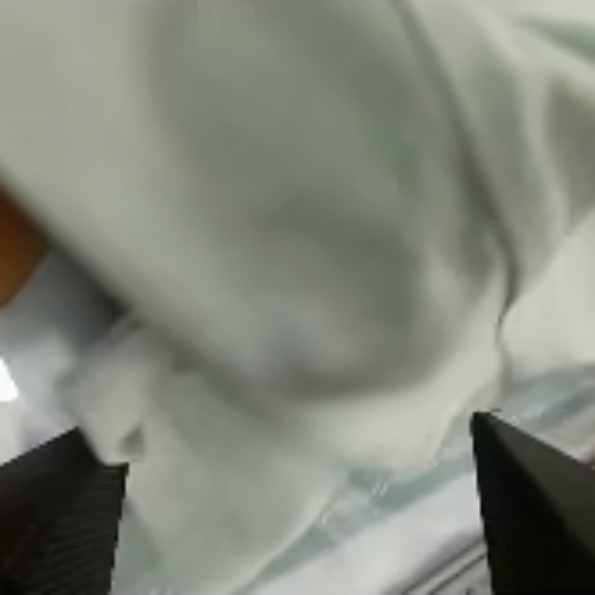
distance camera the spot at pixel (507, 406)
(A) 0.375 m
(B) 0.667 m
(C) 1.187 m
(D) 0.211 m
A
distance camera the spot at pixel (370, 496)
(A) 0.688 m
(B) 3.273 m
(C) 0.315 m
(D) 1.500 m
C
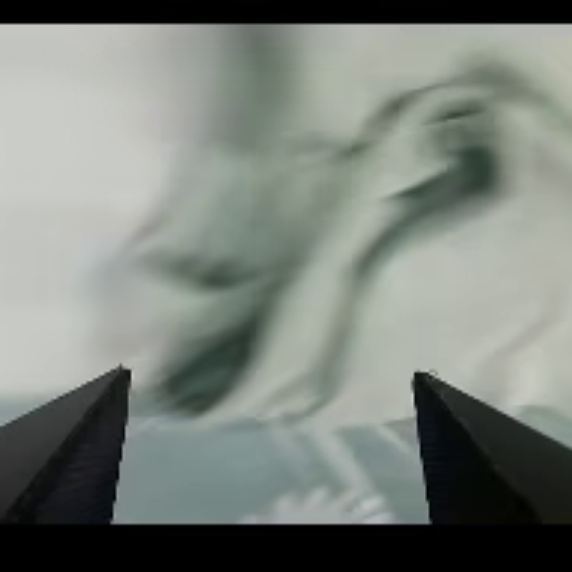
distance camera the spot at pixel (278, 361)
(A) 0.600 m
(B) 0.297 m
B
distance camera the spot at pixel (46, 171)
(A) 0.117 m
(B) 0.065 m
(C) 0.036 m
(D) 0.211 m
D
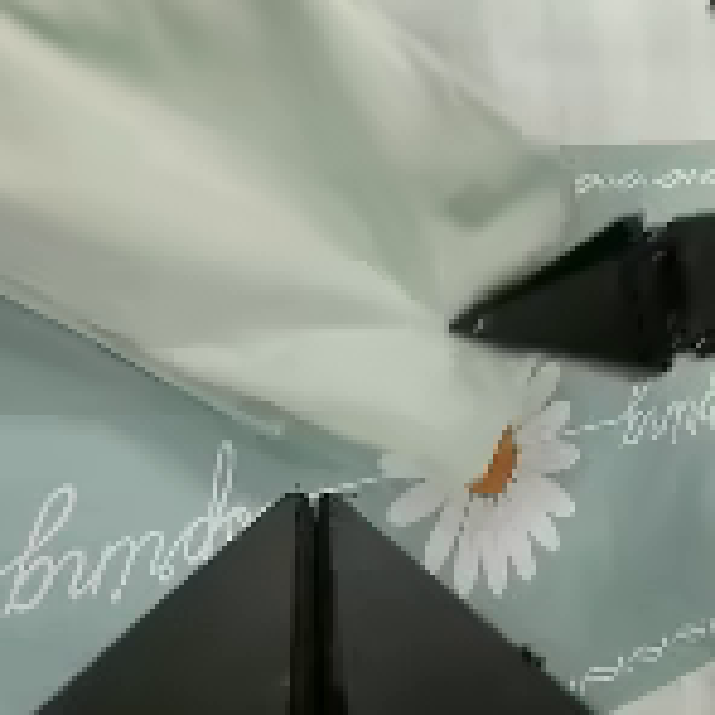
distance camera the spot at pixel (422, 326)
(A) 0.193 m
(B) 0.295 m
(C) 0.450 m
C
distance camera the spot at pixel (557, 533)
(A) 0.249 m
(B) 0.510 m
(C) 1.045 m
B
